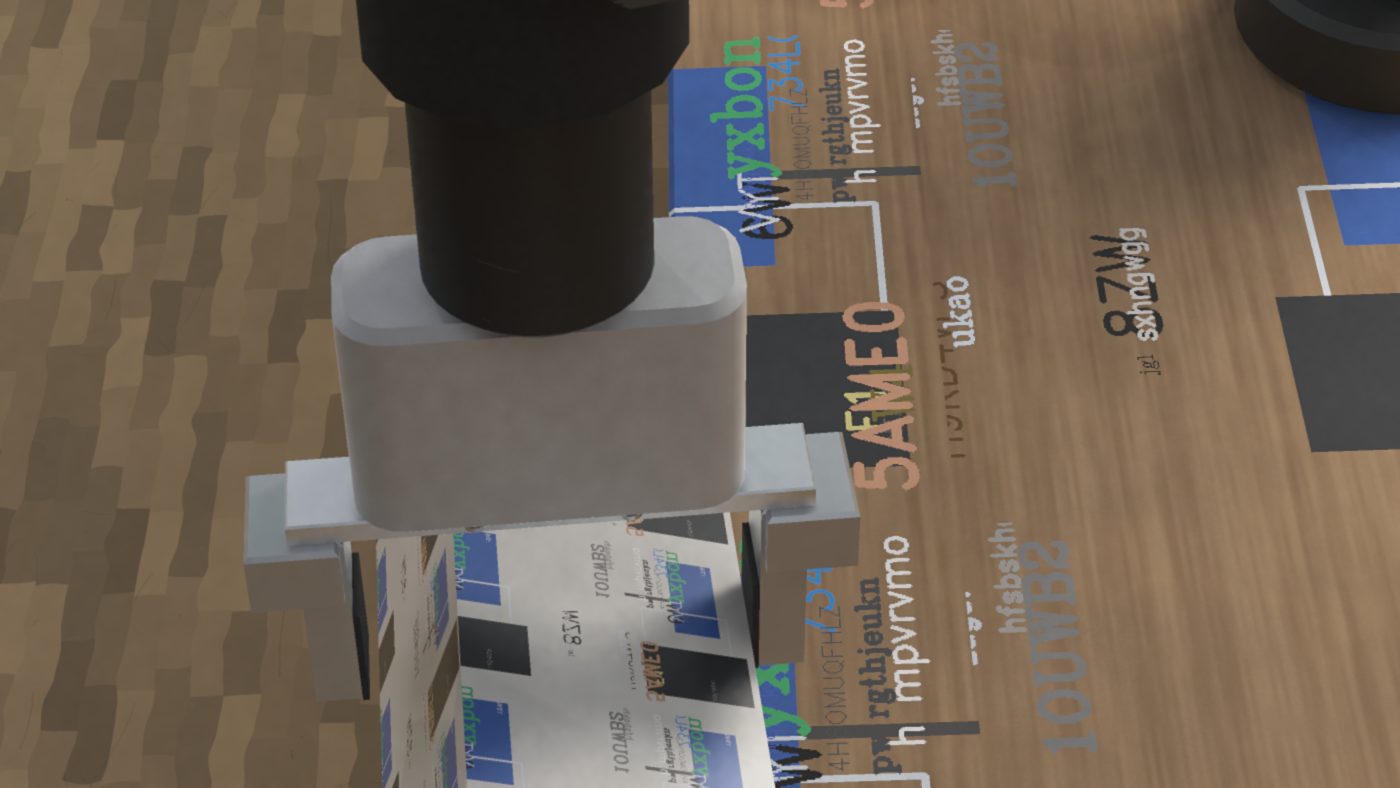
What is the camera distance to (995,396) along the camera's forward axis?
0.864 meters

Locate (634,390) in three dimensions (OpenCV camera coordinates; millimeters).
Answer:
(-14, -1, 566)

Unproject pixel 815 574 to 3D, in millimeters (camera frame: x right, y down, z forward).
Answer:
(35, 54, 815)

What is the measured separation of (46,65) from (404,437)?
5.079 feet

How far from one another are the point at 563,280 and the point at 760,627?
4.96 inches

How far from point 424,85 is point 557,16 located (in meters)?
0.031

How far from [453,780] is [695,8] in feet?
1.582

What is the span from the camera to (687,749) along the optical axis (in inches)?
23.65

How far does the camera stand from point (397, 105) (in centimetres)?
198.7

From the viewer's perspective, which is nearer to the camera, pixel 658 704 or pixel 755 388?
pixel 658 704

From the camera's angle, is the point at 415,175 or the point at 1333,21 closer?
the point at 415,175

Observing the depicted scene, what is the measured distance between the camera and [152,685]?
1.619 m

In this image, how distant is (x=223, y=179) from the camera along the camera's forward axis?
193.6 centimetres

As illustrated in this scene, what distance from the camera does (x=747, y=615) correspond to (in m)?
0.637

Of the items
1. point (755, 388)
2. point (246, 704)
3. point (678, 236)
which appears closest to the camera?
point (678, 236)

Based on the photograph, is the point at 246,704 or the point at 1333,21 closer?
the point at 1333,21

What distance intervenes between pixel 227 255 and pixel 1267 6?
3.500 feet

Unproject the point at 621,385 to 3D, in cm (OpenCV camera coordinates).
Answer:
(-1.6, -0.2, 56.4)

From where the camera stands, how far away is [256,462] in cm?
174.3

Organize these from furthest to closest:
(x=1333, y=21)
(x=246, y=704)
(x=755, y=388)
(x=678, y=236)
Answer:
(x=246, y=704)
(x=1333, y=21)
(x=755, y=388)
(x=678, y=236)

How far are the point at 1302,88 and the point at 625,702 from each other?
1.491 ft

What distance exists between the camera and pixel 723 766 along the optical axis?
600 mm

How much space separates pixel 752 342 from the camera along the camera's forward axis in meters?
0.885
